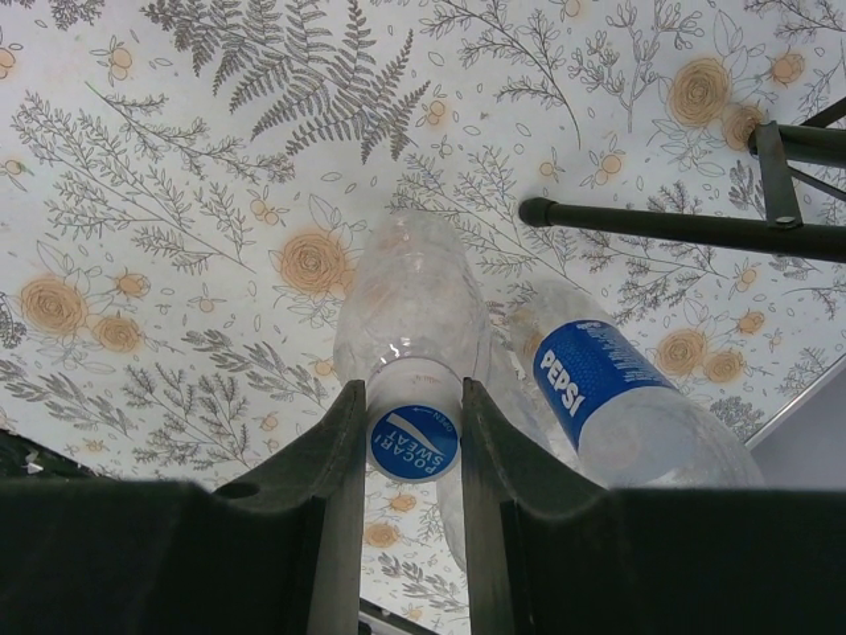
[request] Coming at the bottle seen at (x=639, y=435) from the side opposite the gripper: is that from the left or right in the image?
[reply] Right.
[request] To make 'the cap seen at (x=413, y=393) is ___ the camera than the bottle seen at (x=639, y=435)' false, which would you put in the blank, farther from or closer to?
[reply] Farther from.
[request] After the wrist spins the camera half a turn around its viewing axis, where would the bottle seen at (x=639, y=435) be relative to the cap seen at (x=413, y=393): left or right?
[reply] Left.
